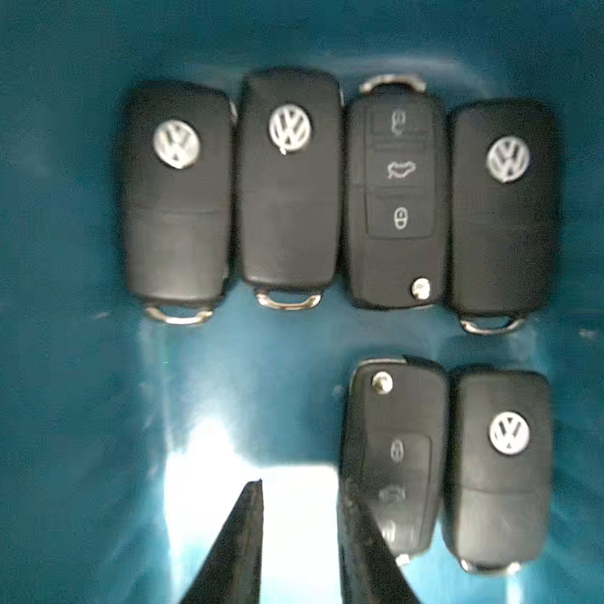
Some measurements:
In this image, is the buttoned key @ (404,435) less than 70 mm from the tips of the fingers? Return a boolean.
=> True
